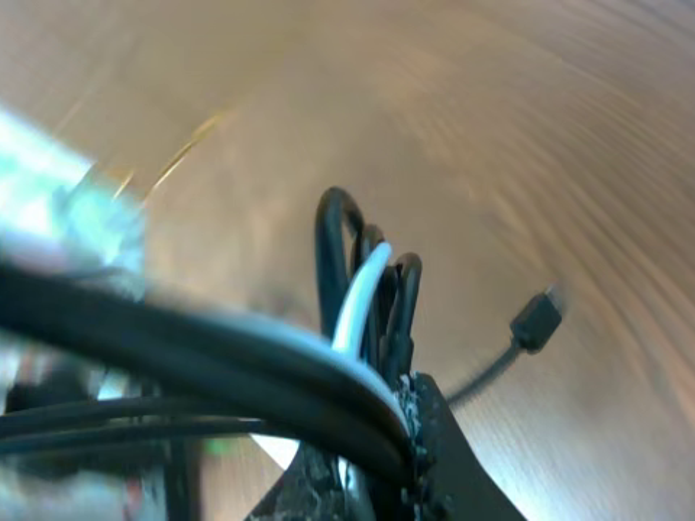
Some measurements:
From the camera's point of view, is the spot at (x=188, y=455) more than 0.83 meters away?
A: No
B: Yes
A
From the camera's point of view, is the spot at (x=629, y=29) more than 0.3 meters away?
A: Yes
B: No
A
From the camera's point of view, is the spot at (x=529, y=175) more than 0.7 meters away?
A: No
B: Yes
A
From the camera's point of view, is the spot at (x=349, y=431) more than 0.03 meters away?
A: Yes
B: No
A
